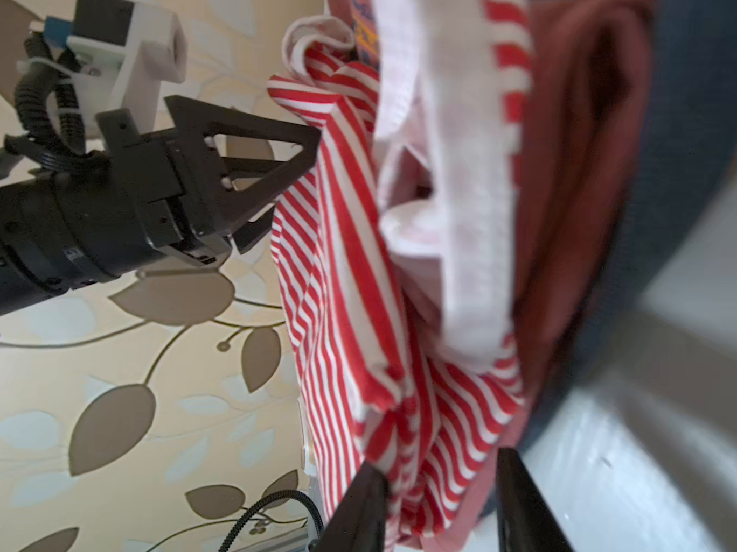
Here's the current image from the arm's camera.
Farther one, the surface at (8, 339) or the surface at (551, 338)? The surface at (8, 339)
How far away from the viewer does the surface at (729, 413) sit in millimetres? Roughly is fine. Roughly 59 millimetres
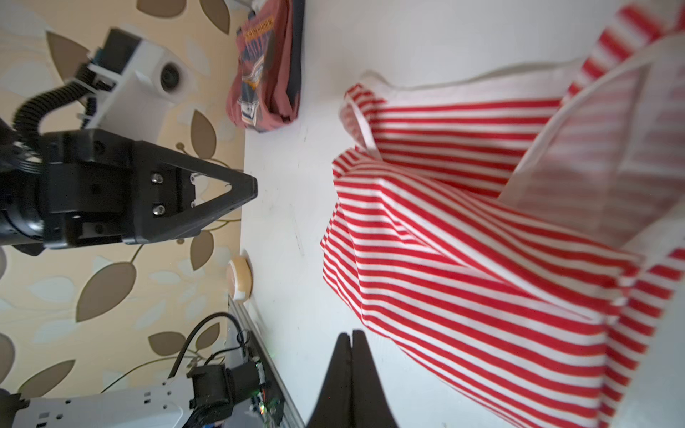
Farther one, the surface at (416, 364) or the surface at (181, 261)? The surface at (181, 261)
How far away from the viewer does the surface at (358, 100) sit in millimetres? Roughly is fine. Roughly 249 millimetres
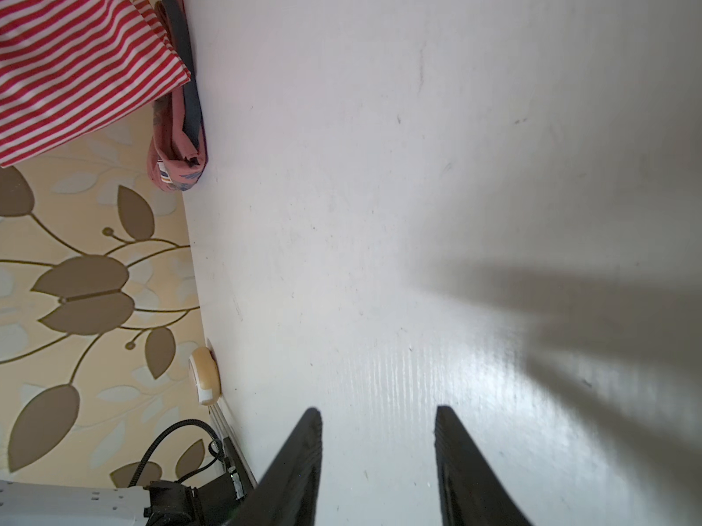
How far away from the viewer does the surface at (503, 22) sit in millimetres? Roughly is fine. Roughly 82 millimetres
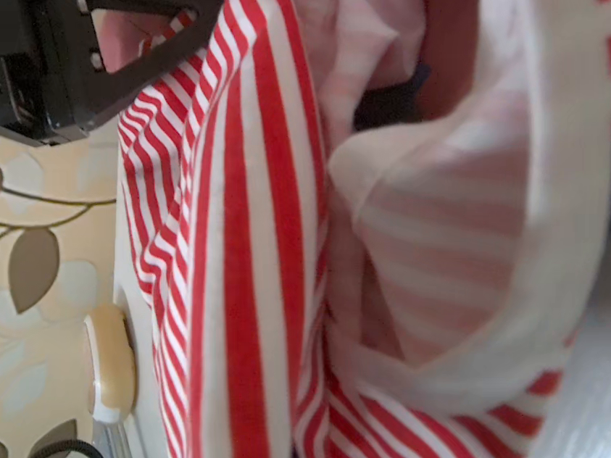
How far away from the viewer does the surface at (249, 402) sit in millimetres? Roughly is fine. Roughly 72 millimetres
